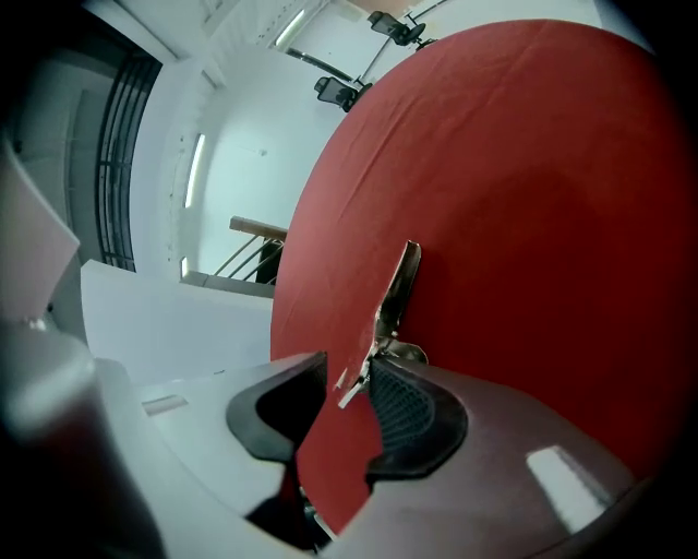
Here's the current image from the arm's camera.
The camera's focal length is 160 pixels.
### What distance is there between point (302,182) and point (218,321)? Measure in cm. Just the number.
296

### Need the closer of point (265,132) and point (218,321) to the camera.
point (218,321)

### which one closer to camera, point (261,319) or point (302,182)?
point (261,319)

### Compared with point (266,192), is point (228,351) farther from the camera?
No

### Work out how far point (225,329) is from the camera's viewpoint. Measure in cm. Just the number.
79

